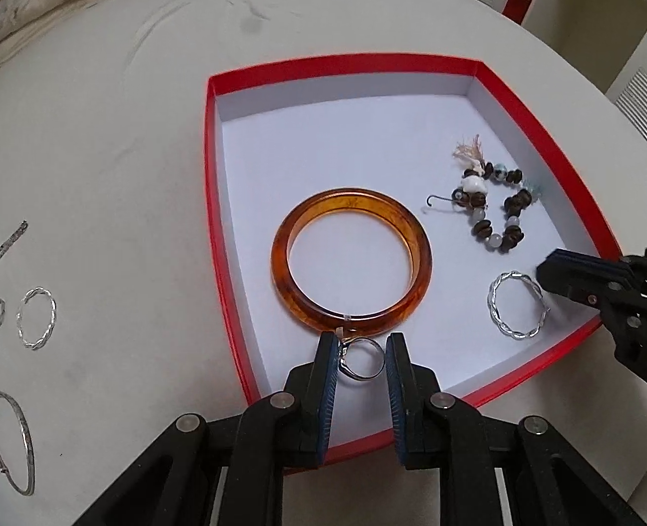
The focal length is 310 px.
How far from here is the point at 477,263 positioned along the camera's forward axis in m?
0.150

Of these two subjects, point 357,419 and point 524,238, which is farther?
point 524,238

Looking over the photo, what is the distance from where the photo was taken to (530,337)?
0.133 meters

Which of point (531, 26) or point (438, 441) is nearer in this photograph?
point (438, 441)

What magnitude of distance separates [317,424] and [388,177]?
5.47 inches

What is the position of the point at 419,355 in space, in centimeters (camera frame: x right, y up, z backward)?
(4.3, -4.2, -13.1)

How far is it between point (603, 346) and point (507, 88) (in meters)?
0.192

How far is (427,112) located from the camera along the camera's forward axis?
197mm

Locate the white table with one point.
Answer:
[104, 147]

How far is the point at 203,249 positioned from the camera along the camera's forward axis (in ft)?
0.495

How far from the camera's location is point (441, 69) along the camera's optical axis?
18.8 centimetres

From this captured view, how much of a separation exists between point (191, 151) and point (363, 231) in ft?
0.412

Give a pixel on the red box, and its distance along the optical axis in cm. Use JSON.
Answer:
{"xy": [214, 222], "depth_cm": 12.6}

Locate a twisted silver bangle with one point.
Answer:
(517, 305)

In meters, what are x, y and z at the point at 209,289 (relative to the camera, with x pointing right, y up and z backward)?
(-0.056, -0.013, -0.142)

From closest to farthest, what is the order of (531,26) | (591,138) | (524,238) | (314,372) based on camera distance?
(314,372), (524,238), (591,138), (531,26)

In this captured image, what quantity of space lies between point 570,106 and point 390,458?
417mm

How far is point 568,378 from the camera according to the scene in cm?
12.2

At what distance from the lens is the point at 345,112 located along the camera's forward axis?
191 mm

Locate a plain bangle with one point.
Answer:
(12,442)

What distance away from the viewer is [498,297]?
143 mm

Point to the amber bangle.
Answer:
(352, 270)

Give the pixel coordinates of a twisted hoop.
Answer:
(37, 317)
